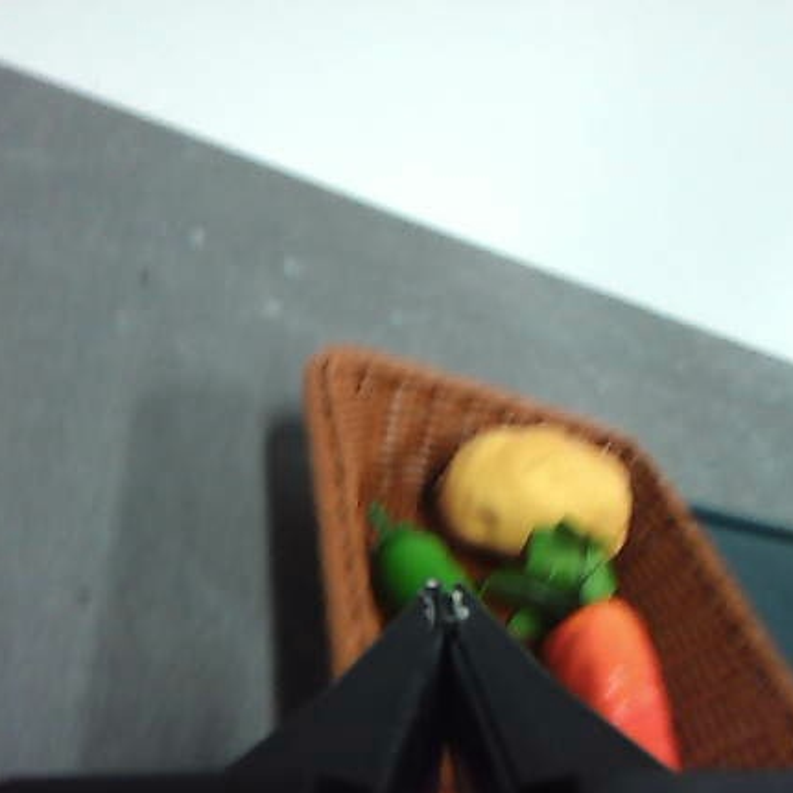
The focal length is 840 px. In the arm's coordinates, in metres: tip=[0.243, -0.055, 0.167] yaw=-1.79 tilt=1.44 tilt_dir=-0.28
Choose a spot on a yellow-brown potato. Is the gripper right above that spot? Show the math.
Yellow-brown potato: at (533, 487)
Spot straight below the gripper: below the picture
Gap right in the picture ≈ 0.079 m
Gap up in the picture ≈ 0.205 m
Picture right, in the arm's axes = (cos(yaw), sin(yaw)) = (cos(-1.79), sin(-1.79)) = (-0.217, -0.976)
Picture up, in the arm's axes = (-sin(yaw), cos(yaw)) = (0.976, -0.217)
Move = gap right * picture right + gap up * picture up = 0.079 * (-0.217, -0.976) + 0.205 * (0.976, -0.217) = (0.183, -0.122) m
Goal = tip + move = (0.243, -0.055) + (0.183, -0.122) = (0.426, -0.177) m
Distance to move = sqrt(0.183^2 + (-0.122)^2) = 0.220 m
Lined up (within 0.02 m)? 0.220 >= 0.02, so no
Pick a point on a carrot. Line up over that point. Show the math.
Carrot: at (615, 674)
Spot straight below the gripper: below the picture
Gap right in the picture ≈ 0.117 m
Gap up in the picture ≈ 0.129 m
Picture right, in the arm's axes = (cos(yaw), sin(yaw)) = (cos(-1.79), sin(-1.79)) = (-0.217, -0.976)
Picture up, in the arm's axes = (-sin(yaw), cos(yaw)) = (0.976, -0.217)
Move = gap right * picture right + gap up * picture up = 0.117 * (-0.217, -0.976) + 0.129 * (0.976, -0.217) = (0.101, -0.142) m
Goal = tip + move = (0.243, -0.055) + (0.101, -0.142) = (0.344, -0.197) m
Distance to move = sqrt(0.101^2 + (-0.142)^2) = 0.174 m
Lined up to begin with (within 0.02 m)? 0.174 >= 0.02, so no
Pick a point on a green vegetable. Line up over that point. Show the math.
Green vegetable: at (417, 563)
Spot straight below the gripper: below the picture
Gap right in the picture ≈ 0.036 m
Gap up in the picture ≈ 0.157 m
Picture right, in the arm's axes = (cos(yaw), sin(yaw)) = (cos(-1.79), sin(-1.79)) = (-0.217, -0.976)
Picture up, in the arm's axes = (-sin(yaw), cos(yaw)) = (0.976, -0.217)
Move = gap right * picture right + gap up * picture up = 0.036 * (-0.217, -0.976) + 0.157 * (0.976, -0.217) = (0.145, -0.069) m
Goal = tip + move = (0.243, -0.055) + (0.145, -0.069) = (0.388, -0.124) m
Distance to move = sqrt(0.145^2 + (-0.069)^2) = 0.161 m
Lined up to begin with (within 0.02 m)? 0.161 >= 0.02, so no
